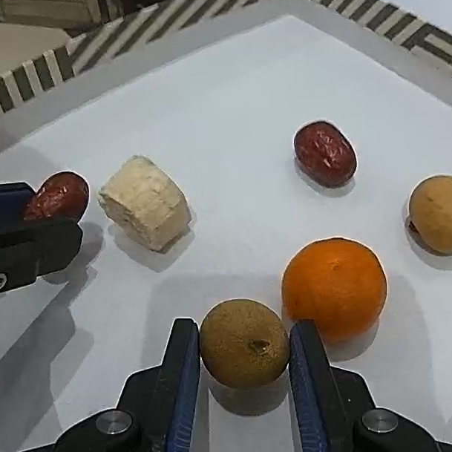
In the camera image, is it false that the small yellow fruit near x=444, y=205 isn't on the orange near x=336, y=286's right?
Answer: yes
With y pointing up, when moving the mouse from the small yellow fruit near x=444, y=205 to the orange near x=336, y=286, is the vertical offset positive or negative?
Answer: negative
Cropping slivers off the image's upper edge, which object is lost sooner, the orange near x=336, y=286 or the small brown fruit near x=324, y=152?
Answer: the small brown fruit
Suppose a light puff of air blows the orange near x=336, y=286 slightly toward the camera's left. Do the orange near x=336, y=286 and the small yellow fruit near x=444, y=205 end up further apart or closer together?
Answer: further apart
